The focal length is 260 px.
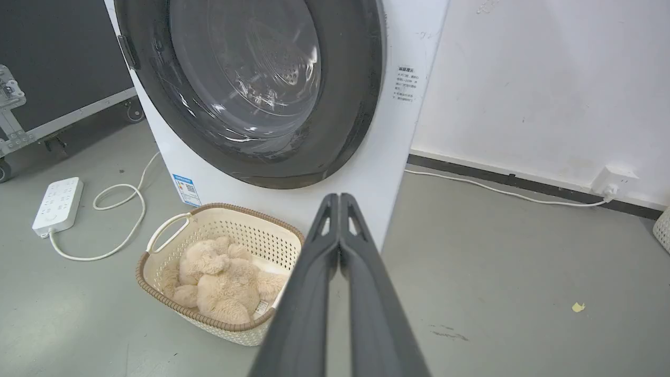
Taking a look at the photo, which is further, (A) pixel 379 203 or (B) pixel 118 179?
(B) pixel 118 179

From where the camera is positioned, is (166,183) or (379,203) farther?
(166,183)

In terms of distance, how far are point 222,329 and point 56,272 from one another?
565mm

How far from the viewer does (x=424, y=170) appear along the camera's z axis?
1.03 metres

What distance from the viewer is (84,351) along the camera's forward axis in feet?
1.61

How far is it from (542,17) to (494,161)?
44.8 cm

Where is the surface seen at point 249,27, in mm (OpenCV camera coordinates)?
(-149, -281, 441)

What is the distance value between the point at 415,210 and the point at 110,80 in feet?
4.33

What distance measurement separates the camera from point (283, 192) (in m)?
0.59

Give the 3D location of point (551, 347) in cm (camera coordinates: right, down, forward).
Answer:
(46.9, 34.6, 54.4)

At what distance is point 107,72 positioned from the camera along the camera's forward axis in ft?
3.31

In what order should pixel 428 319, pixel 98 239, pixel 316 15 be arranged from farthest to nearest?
1. pixel 98 239
2. pixel 428 319
3. pixel 316 15

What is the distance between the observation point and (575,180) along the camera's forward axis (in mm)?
876

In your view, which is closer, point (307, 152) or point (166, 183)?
point (307, 152)

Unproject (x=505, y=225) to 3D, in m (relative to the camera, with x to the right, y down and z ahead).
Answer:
(0.540, 0.118, 0.815)

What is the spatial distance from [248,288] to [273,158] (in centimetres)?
26.8

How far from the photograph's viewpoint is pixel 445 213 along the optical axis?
85.1 centimetres

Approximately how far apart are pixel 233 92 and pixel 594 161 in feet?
3.64

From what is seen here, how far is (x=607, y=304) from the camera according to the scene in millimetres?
618

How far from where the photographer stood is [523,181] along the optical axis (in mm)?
930

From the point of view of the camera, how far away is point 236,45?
470 mm

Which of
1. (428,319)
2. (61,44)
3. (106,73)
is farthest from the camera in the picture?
(106,73)

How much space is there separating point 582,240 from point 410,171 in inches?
22.54
